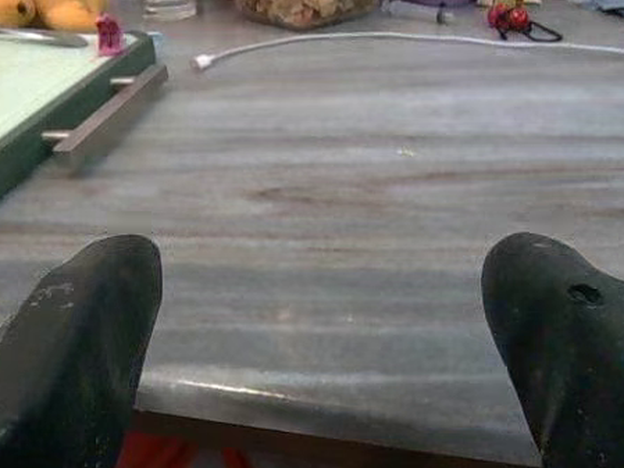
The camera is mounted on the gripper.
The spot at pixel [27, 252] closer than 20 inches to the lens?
Yes

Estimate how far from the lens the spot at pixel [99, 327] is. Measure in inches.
Around 2.9 inches

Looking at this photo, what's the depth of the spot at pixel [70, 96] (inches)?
Around 12.8 inches

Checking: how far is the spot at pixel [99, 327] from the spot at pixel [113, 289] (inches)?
Around 0.3 inches

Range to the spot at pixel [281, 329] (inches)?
Around 7.7 inches

